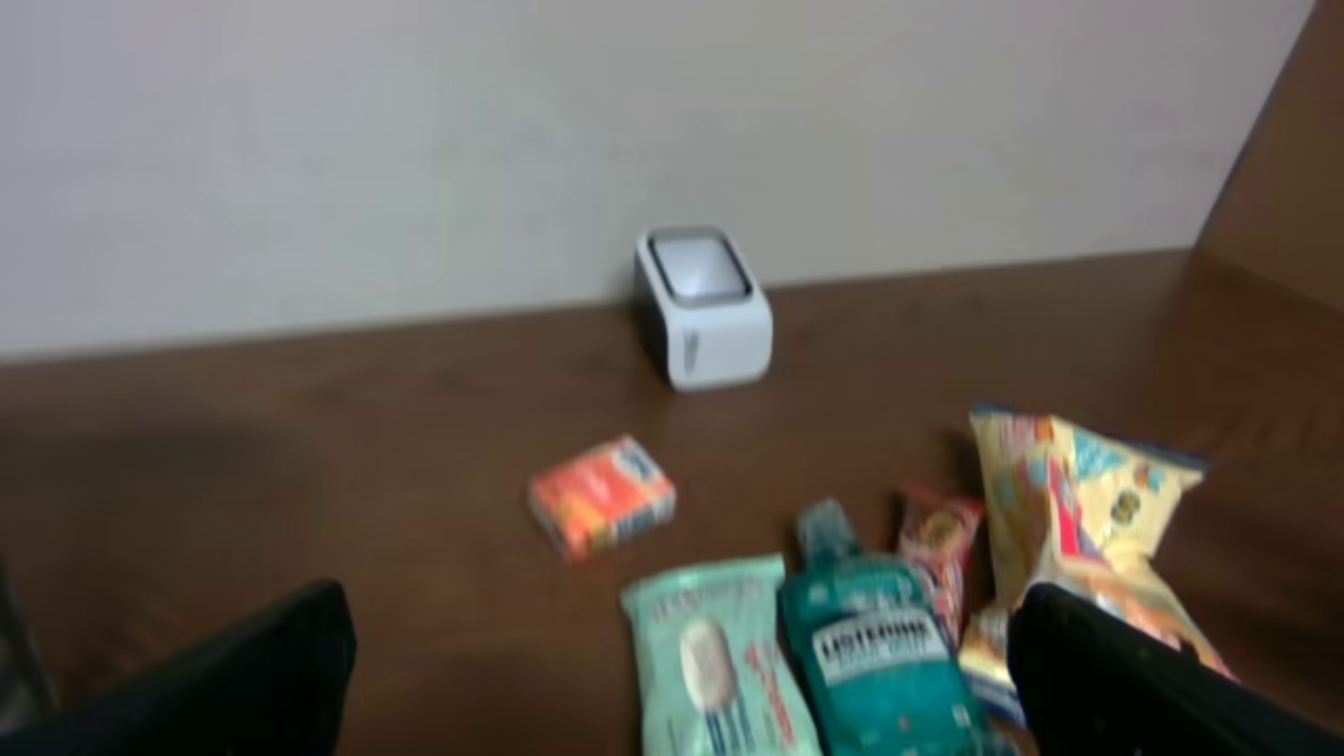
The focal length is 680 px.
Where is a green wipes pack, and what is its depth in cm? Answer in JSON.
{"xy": [725, 710], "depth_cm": 28.4}
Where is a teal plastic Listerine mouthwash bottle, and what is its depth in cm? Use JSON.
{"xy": [893, 702], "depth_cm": 29.0}
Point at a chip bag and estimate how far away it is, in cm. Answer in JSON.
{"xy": [1084, 490], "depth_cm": 40.7}
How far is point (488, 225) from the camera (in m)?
0.580
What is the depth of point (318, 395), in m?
0.497
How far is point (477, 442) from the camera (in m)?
0.469
